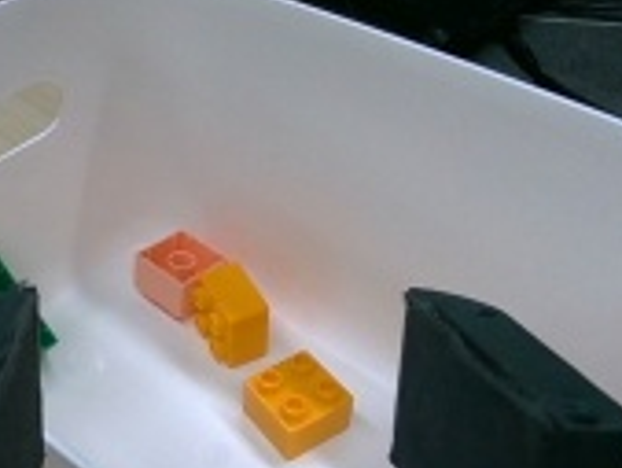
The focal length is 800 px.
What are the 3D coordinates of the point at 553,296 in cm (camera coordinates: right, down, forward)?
(7.9, 2.2, 28.8)

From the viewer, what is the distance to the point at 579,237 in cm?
27.4

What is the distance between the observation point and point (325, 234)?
0.34 m

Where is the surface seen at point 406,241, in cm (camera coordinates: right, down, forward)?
(3.5, 0.3, 31.9)

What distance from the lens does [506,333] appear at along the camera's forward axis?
0.291 feet

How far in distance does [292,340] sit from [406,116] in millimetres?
120

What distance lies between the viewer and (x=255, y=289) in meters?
0.34

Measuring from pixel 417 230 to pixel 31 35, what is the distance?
166mm

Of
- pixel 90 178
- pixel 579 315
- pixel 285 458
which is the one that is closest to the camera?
pixel 579 315

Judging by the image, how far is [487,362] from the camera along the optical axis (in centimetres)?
8.3

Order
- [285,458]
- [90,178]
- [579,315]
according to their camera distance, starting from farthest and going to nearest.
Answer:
1. [90,178]
2. [285,458]
3. [579,315]

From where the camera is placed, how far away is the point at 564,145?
26.4 centimetres

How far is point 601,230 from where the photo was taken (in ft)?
0.88

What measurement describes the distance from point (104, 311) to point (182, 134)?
9.0cm

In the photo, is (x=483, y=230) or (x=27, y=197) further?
(x=27, y=197)

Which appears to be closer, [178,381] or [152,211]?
[178,381]

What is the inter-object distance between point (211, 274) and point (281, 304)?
4.1 centimetres

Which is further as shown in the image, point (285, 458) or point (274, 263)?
point (274, 263)

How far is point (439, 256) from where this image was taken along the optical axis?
0.31m

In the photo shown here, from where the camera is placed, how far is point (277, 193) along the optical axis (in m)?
0.35

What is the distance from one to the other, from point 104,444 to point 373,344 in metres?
0.12

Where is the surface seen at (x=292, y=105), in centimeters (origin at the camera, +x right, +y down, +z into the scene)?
(-0.9, -5.0, 32.0)

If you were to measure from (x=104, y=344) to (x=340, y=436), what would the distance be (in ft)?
0.37
